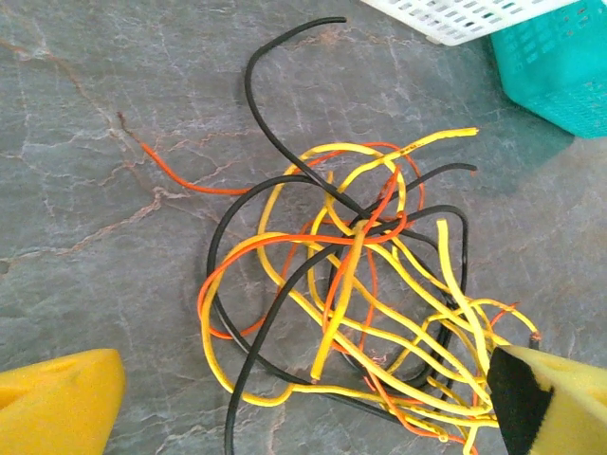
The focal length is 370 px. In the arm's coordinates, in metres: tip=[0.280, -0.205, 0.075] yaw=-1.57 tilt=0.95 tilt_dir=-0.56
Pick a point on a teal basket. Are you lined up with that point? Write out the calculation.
Teal basket: pixel (551, 56)
Spot straight below the gripper: (214, 361)
Offset right in the image ≈ 0.246 m
Offset up in the image ≈ 0.223 m
Image right, in the arm's axes = (cos(yaw), sin(yaw)) = (cos(-1.57), sin(-1.57)) = (0.001, -1.000)
Image up, in the arm's axes = (-sin(yaw), cos(yaw)) = (1.000, 0.001)
Move = offset right × image right + offset up × image up = 0.246 × (0.001, -1.000) + 0.223 × (1.000, 0.001) = (0.223, -0.246) m
New position = tip + move = (0.280, -0.205) + (0.223, -0.246) = (0.503, -0.451) m
Distance to move = √(0.223² + (-0.246)²) = 0.332 m
Lined up (within 0.02 m)? 0.332 ≥ 0.02, so no
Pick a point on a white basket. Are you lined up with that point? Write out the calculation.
White basket: pixel (450, 23)
Spot straight below the gripper: (214, 361)
Offset right in the image ≈ 0.152 m
Offset up in the image ≈ 0.225 m
Image right, in the arm's axes = (cos(yaw), sin(yaw)) = (cos(-1.57), sin(-1.57)) = (0.001, -1.000)
Image up, in the arm's axes = (-sin(yaw), cos(yaw)) = (1.000, 0.001)
Move = offset right × image right + offset up × image up = 0.152 × (0.001, -1.000) + 0.225 × (1.000, 0.001) = (0.225, -0.152) m
New position = tip + move = (0.280, -0.205) + (0.225, -0.152) = (0.505, -0.357) m
Distance to move = √(0.225² + (-0.152)²) = 0.272 m
Lined up (within 0.02 m)? 0.272 ≥ 0.02, so no
